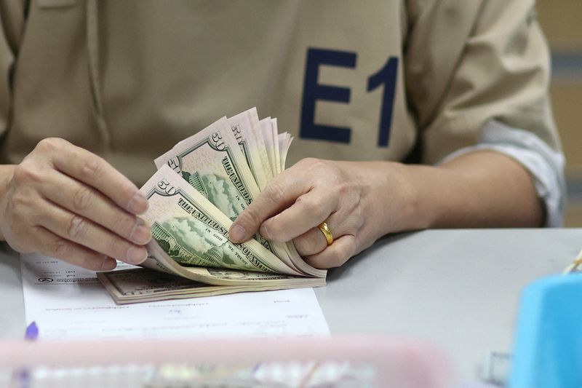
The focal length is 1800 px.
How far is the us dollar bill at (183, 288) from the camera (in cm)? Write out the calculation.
Edge pixels: (111, 298), (322, 279)
Actual span ≈ 16.1 cm
Apparent span = √((322 - 111)² + (298 - 279)²) = 212 px
Depth = focal length × actual span / apparent span = 1800 × 16.1 / 212 = 136.7 cm
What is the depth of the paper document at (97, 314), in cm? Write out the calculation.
Edge pixels: (23, 297), (318, 299)
Actual span ≈ 21.6 cm
Apparent span = √((318 - 23)² + (299 - 297)²) = 295 px
Depth = focal length × actual span / apparent span = 1800 × 21.6 / 295 = 131.8 cm
